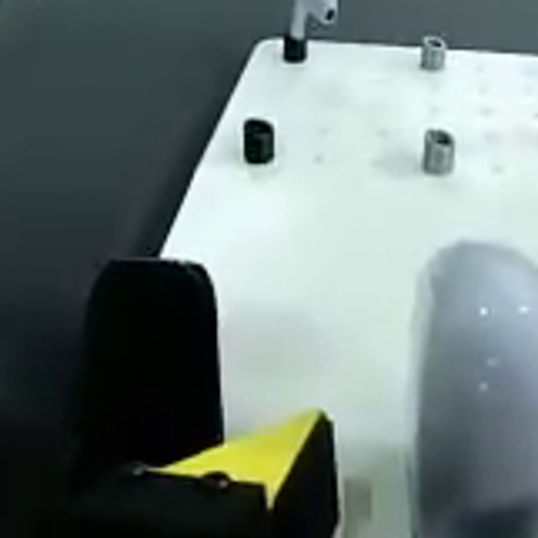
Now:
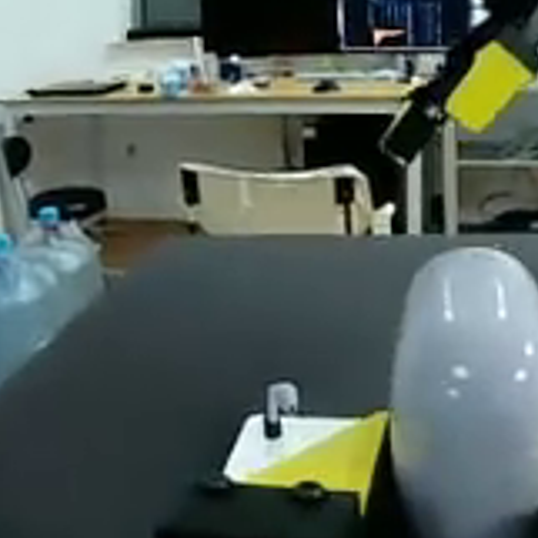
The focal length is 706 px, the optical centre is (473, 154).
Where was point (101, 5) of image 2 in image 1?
out of view
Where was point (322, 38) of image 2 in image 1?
out of view
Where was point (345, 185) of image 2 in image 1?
out of view
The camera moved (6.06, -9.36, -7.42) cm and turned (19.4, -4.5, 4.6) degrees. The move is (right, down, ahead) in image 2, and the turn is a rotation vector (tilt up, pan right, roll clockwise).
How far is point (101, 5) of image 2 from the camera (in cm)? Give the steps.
In image 1: out of view, so can't triangulate
Depth ≈ 290.0 cm
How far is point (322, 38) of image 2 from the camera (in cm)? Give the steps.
In image 1: out of view, so can't triangulate
Depth ≈ 264.6 cm
